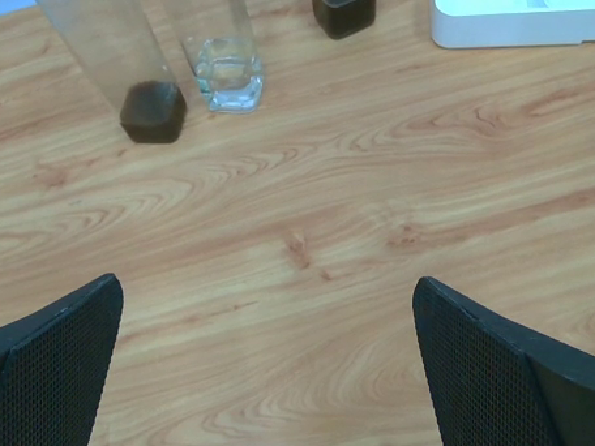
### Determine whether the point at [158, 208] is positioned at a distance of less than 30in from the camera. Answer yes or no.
yes

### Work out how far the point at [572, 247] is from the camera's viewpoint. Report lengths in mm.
402mm, roughly.

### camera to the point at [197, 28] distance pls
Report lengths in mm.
Somewhere near 406mm.

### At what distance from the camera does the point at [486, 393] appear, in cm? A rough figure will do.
Maybe 10cm.

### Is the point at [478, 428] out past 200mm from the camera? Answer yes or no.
no

